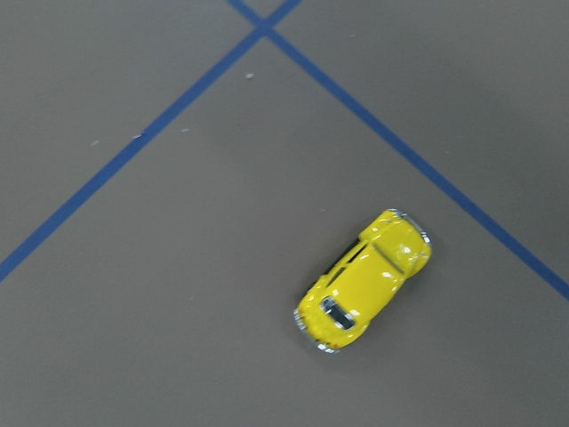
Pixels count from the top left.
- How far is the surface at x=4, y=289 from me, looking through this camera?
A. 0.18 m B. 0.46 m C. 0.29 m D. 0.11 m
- C.
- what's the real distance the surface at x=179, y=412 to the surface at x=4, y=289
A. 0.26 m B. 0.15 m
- B.
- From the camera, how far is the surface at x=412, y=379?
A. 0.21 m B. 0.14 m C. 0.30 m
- C.
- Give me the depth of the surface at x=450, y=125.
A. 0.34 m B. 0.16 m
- A.
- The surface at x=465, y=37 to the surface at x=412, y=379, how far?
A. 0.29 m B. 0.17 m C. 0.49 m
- A.
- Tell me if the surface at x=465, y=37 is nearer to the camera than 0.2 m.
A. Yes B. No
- B.
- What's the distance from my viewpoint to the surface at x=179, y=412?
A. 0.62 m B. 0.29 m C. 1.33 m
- B.
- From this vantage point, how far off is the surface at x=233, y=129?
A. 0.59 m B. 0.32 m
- B.
